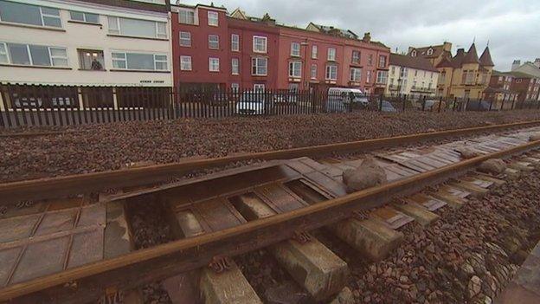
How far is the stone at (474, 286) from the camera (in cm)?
233.1
